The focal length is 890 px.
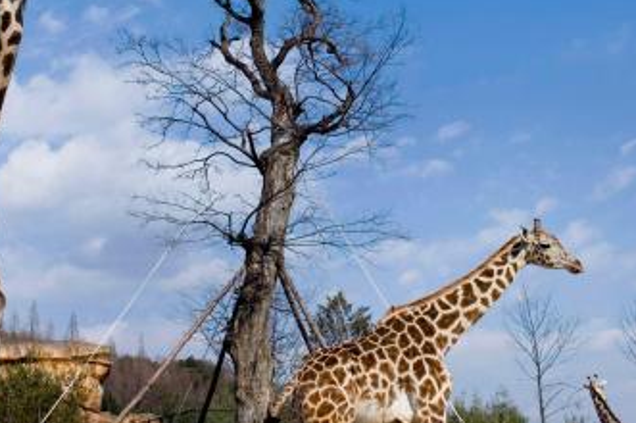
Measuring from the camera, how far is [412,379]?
29.6ft

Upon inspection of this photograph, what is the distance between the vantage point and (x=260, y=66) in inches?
673

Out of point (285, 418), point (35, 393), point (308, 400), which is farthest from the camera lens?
point (35, 393)

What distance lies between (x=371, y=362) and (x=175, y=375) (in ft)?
150

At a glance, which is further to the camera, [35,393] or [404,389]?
[35,393]

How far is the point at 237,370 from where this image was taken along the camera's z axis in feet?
51.0

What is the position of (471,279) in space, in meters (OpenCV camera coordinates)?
(1.71, 0.75, 9.93)

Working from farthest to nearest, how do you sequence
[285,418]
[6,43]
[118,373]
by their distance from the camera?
[118,373] > [285,418] > [6,43]

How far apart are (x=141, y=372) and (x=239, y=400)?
45885 mm

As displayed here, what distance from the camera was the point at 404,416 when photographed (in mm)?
9082

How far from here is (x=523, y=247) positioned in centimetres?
1041

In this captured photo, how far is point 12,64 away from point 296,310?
9.32m

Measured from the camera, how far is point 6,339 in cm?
4741

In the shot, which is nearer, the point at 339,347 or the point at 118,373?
the point at 339,347

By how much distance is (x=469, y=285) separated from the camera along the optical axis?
32.5ft

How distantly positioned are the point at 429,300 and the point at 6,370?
25.0 m

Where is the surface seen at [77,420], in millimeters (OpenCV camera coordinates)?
(-7945, 6869, 29883)

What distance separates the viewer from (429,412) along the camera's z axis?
29.3ft

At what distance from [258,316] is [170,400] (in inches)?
1037

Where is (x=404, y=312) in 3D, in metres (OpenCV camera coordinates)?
(0.92, 1.07, 9.59)

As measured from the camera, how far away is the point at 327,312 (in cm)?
3356

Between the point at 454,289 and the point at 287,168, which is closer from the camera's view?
the point at 454,289

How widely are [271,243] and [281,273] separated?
638 millimetres
